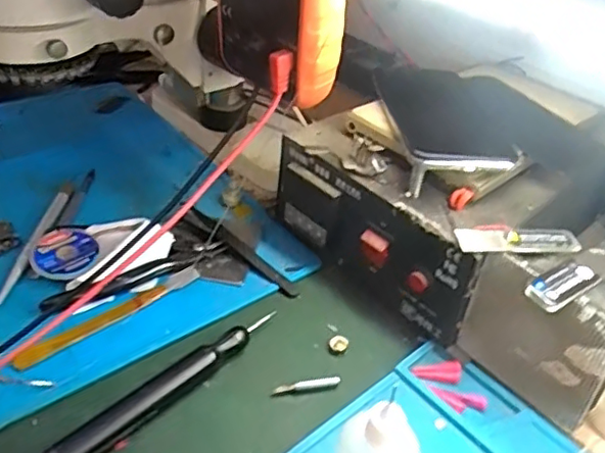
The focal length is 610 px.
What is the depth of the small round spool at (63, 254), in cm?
41.5
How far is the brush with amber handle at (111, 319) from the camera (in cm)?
38.6
